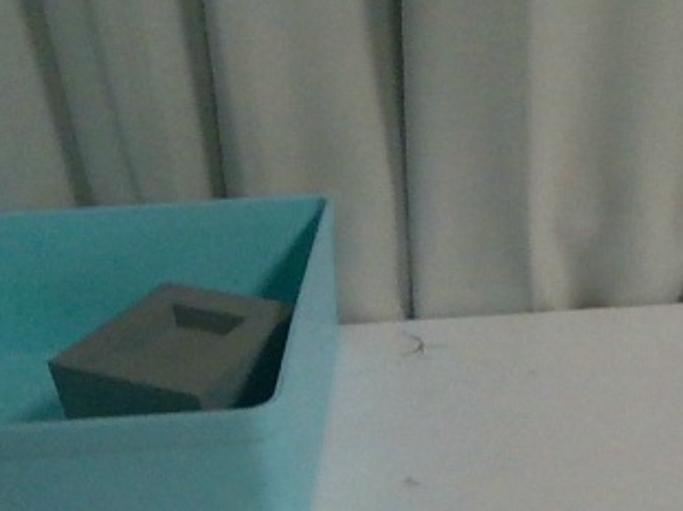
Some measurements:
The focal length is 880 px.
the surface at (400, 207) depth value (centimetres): 58.9
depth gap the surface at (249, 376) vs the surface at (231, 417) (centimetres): 8.4
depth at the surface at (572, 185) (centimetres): 56.9
